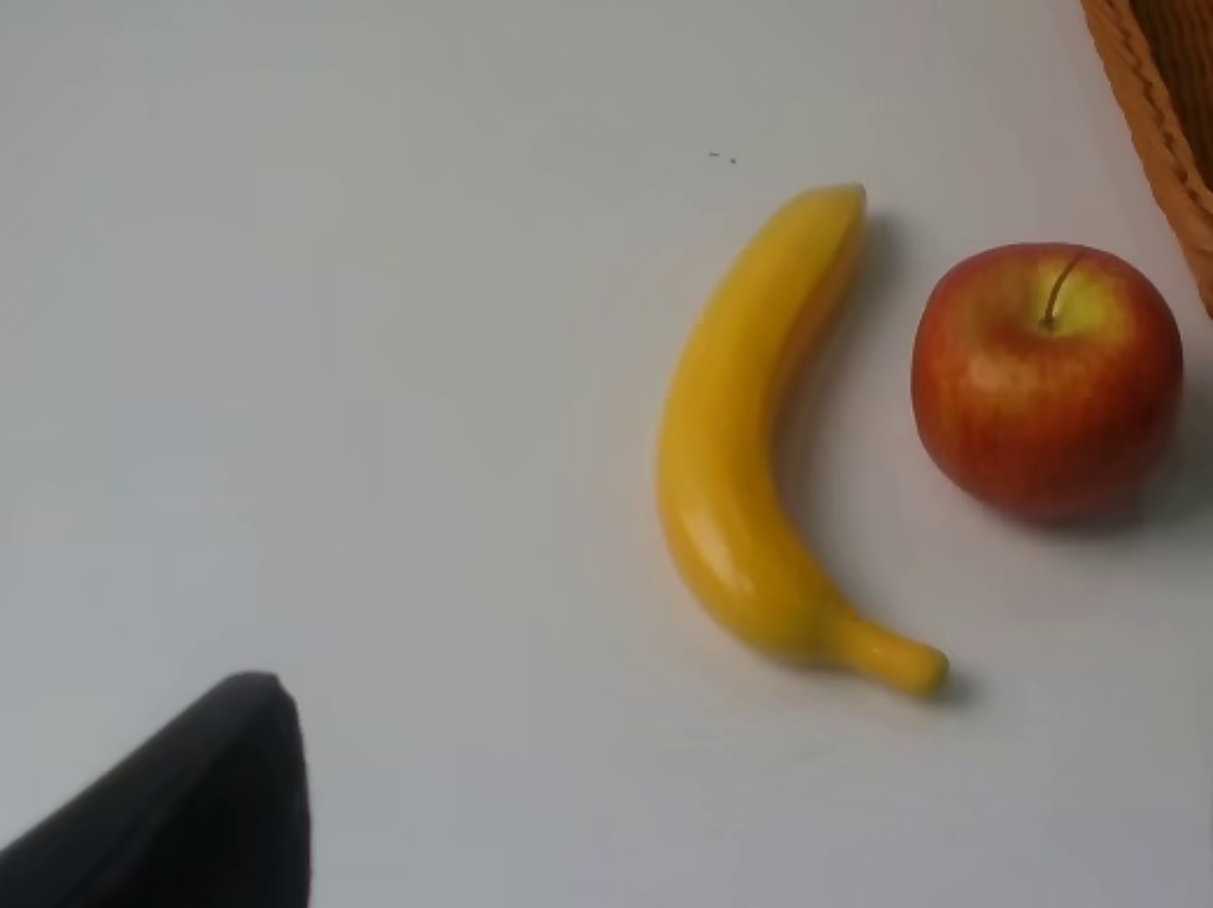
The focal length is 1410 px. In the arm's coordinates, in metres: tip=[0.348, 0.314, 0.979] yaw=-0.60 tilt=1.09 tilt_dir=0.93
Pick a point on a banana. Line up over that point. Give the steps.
Banana: pixel (750, 457)
Going straight down, the gripper lands: below the image
Offset right in the image ≈ 0.025 m
Offset up in the image ≈ 0.193 m
Image right, in the arm's axes = (cos(yaw), sin(yaw)) = (cos(-0.60), sin(-0.60)) = (0.825, -0.565)
Image up, in the arm's axes = (-sin(yaw), cos(yaw)) = (0.565, 0.825)
Move = offset right · image right + offset up · image up = 0.025 · (0.825, -0.565) + 0.193 · (0.565, 0.825) = (0.130, 0.145) m
New position = tip + move = (0.348, 0.314) + (0.130, 0.145) = (0.478, 0.459) m
Distance to move = √(0.130² + 0.145²) = 0.195 m
Lined up already (within 0.02 m)? 0.195 ≥ 0.02, so no
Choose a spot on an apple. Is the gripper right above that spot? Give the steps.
Apple: pixel (1046, 378)
Going straight down, the gripper lands: below the image
Offset right in the image ≈ 0.102 m
Offset up in the image ≈ 0.189 m
Image right, in the arm's axes = (cos(yaw), sin(yaw)) = (cos(-0.60), sin(-0.60)) = (0.825, -0.565)
Image up, in the arm's axes = (-sin(yaw), cos(yaw)) = (0.565, 0.825)
Move = offset right · image right + offset up · image up = 0.102 · (0.825, -0.565) + 0.189 · (0.565, 0.825) = (0.191, 0.098) m
New position = tip + move = (0.348, 0.314) + (0.191, 0.098) = (0.539, 0.412) m
Distance to move = √(0.191² + 0.098²) = 0.215 m
Lined up (within 0.02 m)? 0.215 ≥ 0.02, so no
